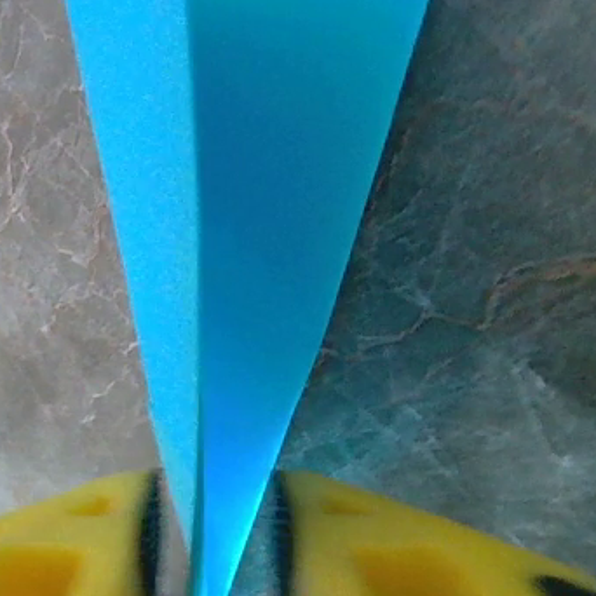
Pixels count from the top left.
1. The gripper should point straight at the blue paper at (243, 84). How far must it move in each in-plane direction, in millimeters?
Right 3mm, then up 53mm.
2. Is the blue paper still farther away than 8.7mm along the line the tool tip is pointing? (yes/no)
Yes.
